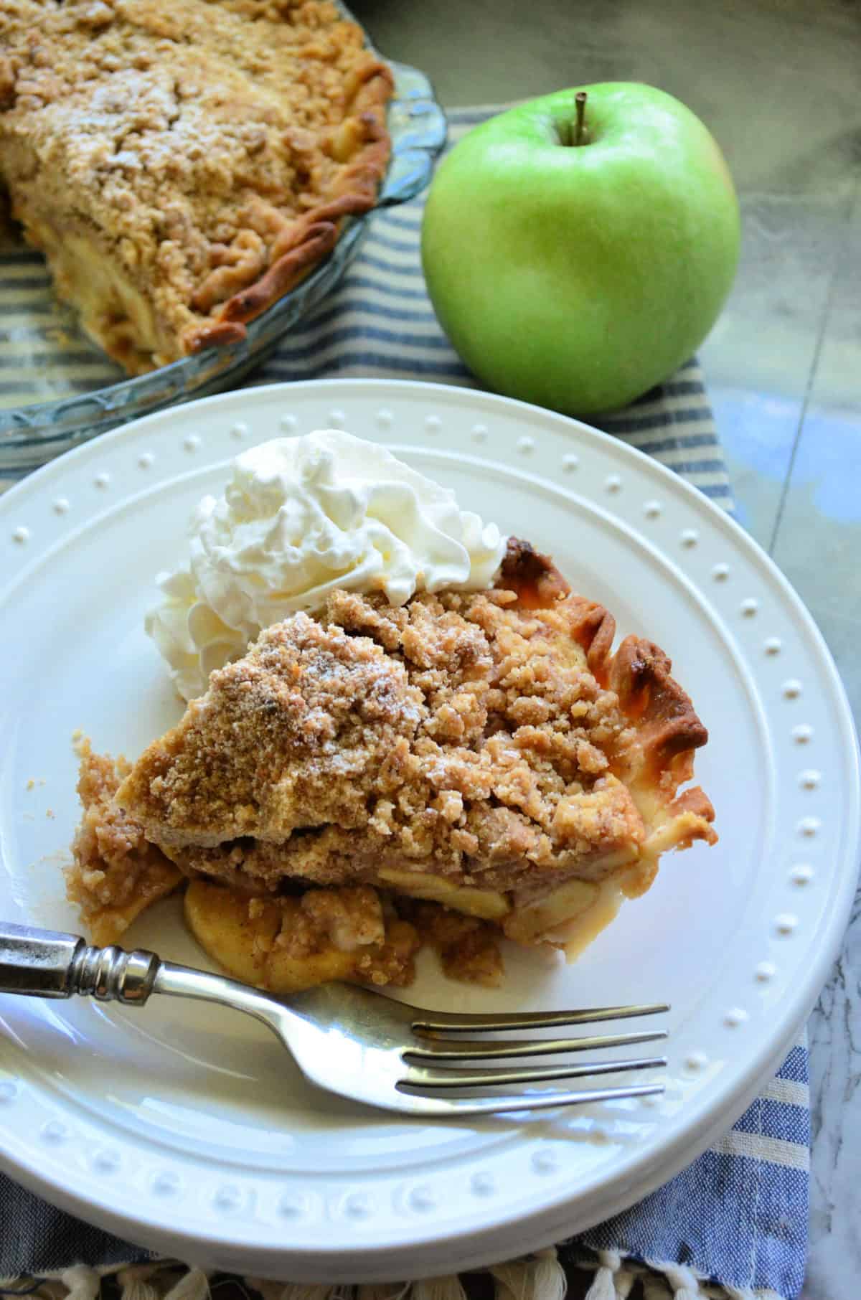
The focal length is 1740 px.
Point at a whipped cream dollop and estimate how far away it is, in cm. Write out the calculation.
Pixel: (311, 546)
Opposite edges: (147, 616), (454, 497)
Apparent size = sqrt((454 - 147)^2 + (616 - 497)^2) = 329 px
Physical size ≈ 6.9 cm
Distance = focal length * physical size / apparent size = 1740 * 6.9 / 329 = 36.5 cm
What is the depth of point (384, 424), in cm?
41.9
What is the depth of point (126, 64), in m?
0.494
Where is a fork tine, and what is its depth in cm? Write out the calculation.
Pixel: (524, 1101)
Opposite edges: (412, 1109), (662, 1091)
Apparent size = sqrt((662 - 412)^2 + (1109 - 1091)^2) = 251 px
Physical size ≈ 4.5 cm
Distance = focal length * physical size / apparent size = 1740 * 4.5 / 251 = 31.2 cm
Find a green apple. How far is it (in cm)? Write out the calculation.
Pixel: (580, 246)
Opposite edges: (486, 384), (676, 100)
Apparent size = sqrt((676 - 486)^2 + (384 - 100)^2) = 342 px
Physical size ≈ 8.4 cm
Distance = focal length * physical size / apparent size = 1740 * 8.4 / 342 = 42.7 cm
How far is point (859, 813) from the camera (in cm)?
34.6
